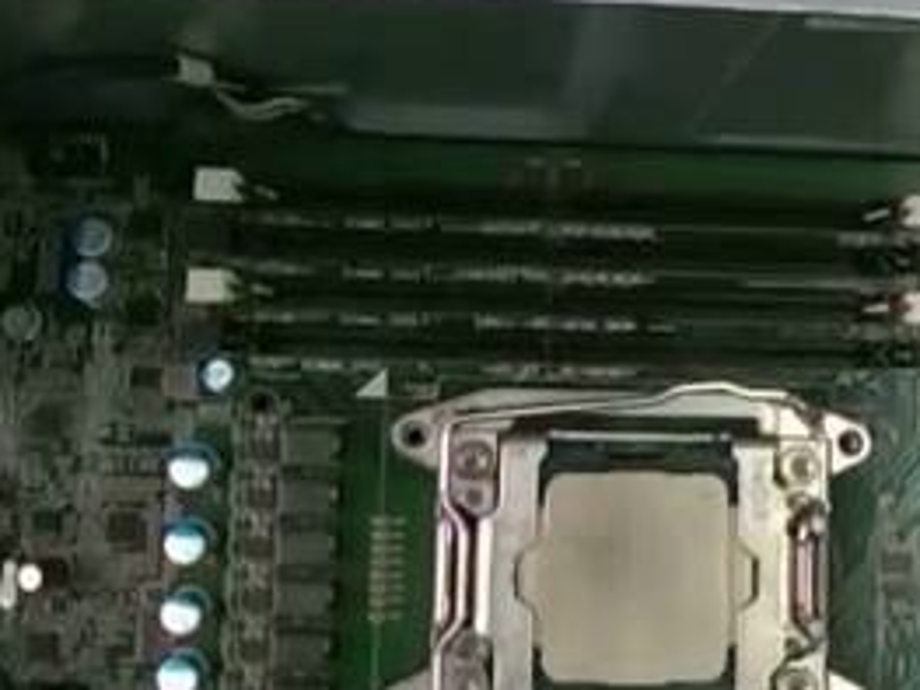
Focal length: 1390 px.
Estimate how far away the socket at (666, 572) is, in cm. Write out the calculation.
True span ≈ 8.3 cm
Opposite edges: (435, 572), (827, 572)
Apparent span = 827 - 435 = 392 px
Depth = focal length · true span / apparent span = 1390 · 8.3 / 392 = 29.4 cm
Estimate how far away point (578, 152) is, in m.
0.305
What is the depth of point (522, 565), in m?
0.289
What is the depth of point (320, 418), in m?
0.294
